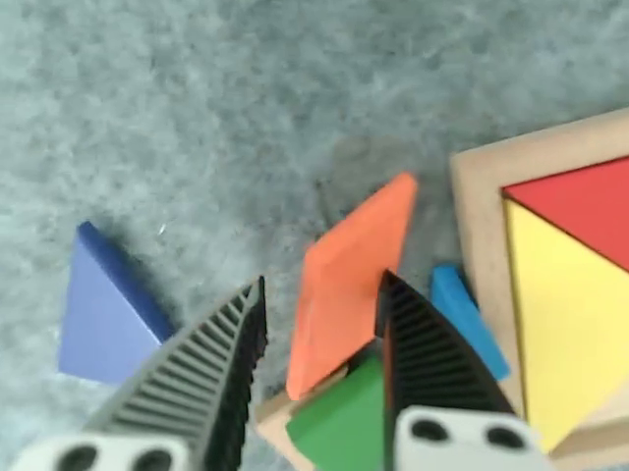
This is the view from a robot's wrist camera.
Question: What's the depth to the orange parallelogram @ (344, 246) (inches)? No need to be exact.
Answer: approximately 4 inches

Question: Give me the depth of the yellow triangle @ (560, 324). (in inches) No need to be exact.
Answer: approximately 5 inches

Question: Where along the depth axis is point (253, 348), counting from the camera (inches)? No need to be exact.
Answer: approximately 4 inches

